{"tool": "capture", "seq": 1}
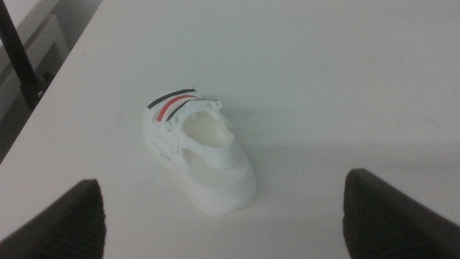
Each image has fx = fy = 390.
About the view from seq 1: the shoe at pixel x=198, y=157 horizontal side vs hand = left
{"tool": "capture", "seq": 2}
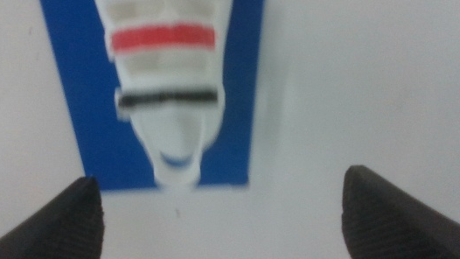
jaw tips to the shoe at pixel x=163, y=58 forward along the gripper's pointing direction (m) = 0.062
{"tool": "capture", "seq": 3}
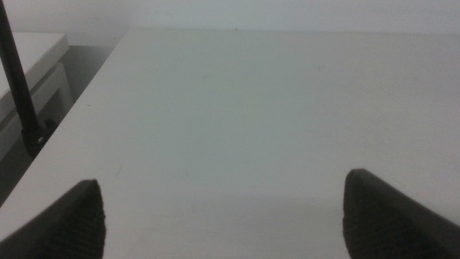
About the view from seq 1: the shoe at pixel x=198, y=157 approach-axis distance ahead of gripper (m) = 0.129
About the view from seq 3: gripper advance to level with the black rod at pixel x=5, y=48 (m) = 0.327
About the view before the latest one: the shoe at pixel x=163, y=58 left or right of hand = left
